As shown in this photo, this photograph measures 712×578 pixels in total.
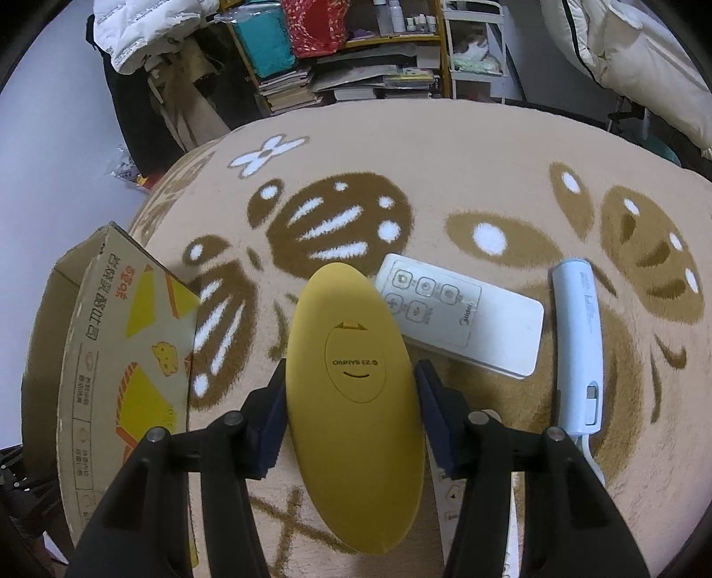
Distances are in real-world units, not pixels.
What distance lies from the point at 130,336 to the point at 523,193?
1.036ft

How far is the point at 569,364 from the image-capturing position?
11.8cm

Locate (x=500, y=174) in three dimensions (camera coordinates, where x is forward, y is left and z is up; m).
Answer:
(0.208, -0.132, 0.110)

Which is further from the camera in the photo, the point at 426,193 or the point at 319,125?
the point at 319,125

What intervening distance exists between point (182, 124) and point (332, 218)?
3.339ft

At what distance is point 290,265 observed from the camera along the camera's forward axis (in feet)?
0.68

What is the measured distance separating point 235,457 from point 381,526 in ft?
0.20

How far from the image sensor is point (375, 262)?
0.634 feet

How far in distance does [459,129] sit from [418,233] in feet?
0.55

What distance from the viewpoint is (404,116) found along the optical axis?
28.5cm

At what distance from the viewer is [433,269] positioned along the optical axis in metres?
0.16

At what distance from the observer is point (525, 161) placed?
210 millimetres

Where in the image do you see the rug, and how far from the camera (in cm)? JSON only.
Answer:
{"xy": [445, 155], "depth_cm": 23.1}

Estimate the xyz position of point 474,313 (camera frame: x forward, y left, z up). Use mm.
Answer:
(147, -68, -11)

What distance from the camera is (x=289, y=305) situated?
0.631 feet

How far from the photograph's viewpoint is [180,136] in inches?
30.35

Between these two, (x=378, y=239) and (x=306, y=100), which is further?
(x=306, y=100)

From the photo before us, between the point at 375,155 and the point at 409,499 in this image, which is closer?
the point at 409,499
